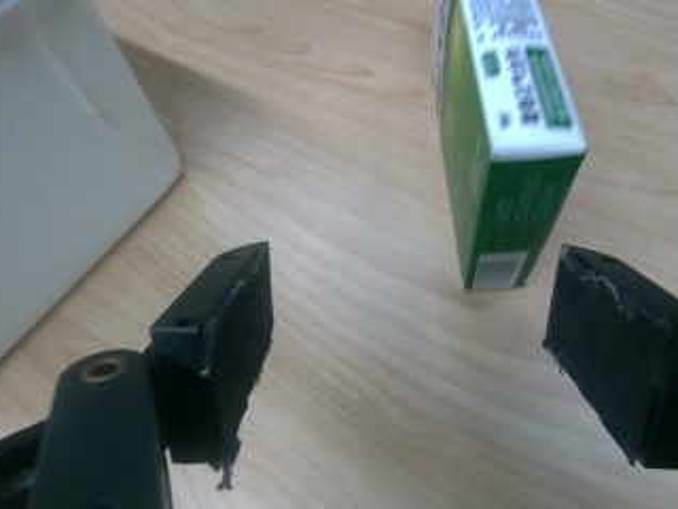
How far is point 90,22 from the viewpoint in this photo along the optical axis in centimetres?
17.5

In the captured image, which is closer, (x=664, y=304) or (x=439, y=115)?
(x=664, y=304)

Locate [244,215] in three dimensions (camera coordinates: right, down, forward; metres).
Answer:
(-0.048, -0.020, 0.242)

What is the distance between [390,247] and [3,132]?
15.8cm

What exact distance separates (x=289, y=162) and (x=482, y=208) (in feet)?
0.44

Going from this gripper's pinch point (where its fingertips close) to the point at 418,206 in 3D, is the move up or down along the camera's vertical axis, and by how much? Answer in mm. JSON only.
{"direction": "up", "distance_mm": 31}

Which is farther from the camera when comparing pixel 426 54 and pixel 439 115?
pixel 426 54

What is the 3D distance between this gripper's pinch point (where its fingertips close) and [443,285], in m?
0.10

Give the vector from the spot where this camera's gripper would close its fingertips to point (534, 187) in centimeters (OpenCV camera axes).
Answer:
(4.5, -2.7, 2.8)

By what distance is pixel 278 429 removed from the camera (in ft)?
0.61

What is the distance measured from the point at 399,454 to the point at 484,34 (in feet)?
0.51

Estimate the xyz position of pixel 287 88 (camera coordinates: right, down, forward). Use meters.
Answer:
(-0.032, -0.103, 0.287)

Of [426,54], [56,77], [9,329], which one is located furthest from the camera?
[426,54]

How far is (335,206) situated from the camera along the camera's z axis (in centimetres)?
23.8

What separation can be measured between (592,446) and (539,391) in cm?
2.7

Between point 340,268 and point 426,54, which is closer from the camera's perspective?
point 340,268

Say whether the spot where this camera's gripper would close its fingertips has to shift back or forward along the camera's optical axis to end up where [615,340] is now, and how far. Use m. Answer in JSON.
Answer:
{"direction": "back", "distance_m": 0.035}

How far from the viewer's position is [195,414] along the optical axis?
0.07 meters

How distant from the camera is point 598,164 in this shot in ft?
0.76

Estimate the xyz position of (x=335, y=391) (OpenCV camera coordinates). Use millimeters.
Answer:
(-1, 57, 192)

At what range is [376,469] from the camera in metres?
0.17

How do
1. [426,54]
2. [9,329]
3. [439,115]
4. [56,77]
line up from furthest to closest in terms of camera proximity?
[426,54], [439,115], [9,329], [56,77]

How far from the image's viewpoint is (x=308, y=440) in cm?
18.4

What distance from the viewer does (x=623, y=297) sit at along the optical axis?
74 mm

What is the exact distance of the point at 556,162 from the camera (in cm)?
12.9

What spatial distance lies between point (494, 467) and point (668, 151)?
18.7 cm
